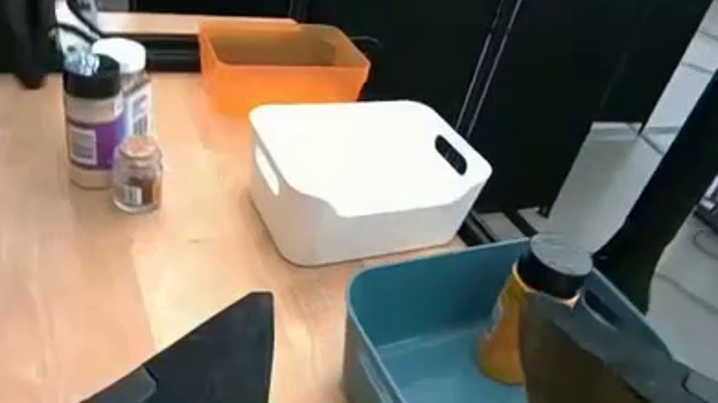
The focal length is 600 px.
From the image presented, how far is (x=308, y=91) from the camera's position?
682mm

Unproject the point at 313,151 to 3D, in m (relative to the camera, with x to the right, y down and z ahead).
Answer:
(-0.045, -0.049, 0.591)

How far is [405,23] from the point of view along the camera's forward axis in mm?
1535

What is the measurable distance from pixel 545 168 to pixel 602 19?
0.534 m

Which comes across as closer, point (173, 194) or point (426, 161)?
point (173, 194)

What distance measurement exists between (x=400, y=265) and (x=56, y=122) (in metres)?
0.400

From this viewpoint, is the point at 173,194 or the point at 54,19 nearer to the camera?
the point at 54,19

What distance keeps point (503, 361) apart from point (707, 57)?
407.9 cm

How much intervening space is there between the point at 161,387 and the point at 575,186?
8.381 feet

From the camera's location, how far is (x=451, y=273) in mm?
439

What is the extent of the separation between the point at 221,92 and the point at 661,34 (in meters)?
2.515

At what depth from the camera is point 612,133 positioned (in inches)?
116.43

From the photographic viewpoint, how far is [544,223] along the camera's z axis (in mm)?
2165

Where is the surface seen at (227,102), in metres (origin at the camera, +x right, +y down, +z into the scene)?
(-0.144, -0.109, 0.652)

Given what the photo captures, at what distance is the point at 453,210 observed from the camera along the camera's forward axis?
53.3 centimetres

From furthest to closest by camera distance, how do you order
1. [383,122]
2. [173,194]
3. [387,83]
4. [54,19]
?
[387,83], [383,122], [173,194], [54,19]

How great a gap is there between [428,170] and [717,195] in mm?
2368

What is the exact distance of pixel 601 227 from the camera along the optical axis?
225.0 centimetres

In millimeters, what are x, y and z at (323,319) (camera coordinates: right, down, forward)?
(-28, 91, 462)

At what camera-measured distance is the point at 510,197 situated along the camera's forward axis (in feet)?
6.915

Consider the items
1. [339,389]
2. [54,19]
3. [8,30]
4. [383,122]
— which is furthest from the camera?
[383,122]

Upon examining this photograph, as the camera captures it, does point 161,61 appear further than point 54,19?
Yes

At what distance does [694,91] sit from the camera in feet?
11.407
